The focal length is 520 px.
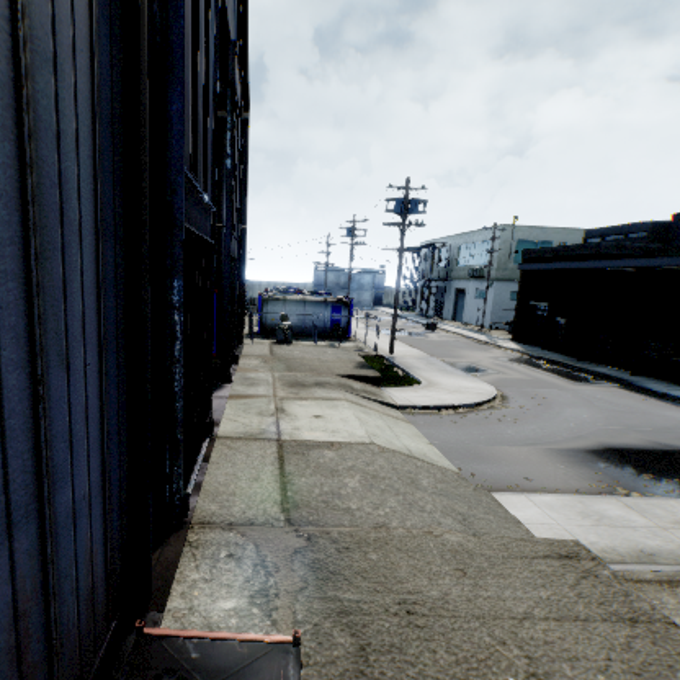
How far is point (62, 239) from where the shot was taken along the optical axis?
337cm

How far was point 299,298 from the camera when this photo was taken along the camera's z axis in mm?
38851

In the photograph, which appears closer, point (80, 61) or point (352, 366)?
point (80, 61)

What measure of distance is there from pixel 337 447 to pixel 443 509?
324 cm

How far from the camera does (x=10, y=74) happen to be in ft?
8.75

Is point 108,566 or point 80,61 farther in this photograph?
point 108,566

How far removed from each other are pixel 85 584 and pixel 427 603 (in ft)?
13.2

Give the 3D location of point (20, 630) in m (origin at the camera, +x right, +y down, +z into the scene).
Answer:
(-1.86, 1.69, 2.70)

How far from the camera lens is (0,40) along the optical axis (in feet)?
8.43

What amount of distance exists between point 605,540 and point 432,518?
3.27 meters

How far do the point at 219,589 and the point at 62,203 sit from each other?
4706 mm

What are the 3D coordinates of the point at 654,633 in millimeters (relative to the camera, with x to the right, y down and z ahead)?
(3523, 3344, 6071)

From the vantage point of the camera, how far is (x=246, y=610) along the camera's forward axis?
18.3 ft

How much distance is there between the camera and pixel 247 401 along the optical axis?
15.6 meters

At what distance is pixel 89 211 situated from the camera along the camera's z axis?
12.8ft

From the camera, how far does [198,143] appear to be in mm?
8900

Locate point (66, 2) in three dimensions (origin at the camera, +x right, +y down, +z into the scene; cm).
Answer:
(-178, -217, 344)

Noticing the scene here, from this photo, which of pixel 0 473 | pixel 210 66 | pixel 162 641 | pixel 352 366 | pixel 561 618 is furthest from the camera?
pixel 352 366

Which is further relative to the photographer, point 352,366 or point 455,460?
point 352,366

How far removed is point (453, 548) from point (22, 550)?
6248mm

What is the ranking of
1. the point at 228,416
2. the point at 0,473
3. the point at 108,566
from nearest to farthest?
1. the point at 0,473
2. the point at 108,566
3. the point at 228,416

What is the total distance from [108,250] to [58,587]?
272cm

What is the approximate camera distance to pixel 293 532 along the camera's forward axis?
24.9 feet
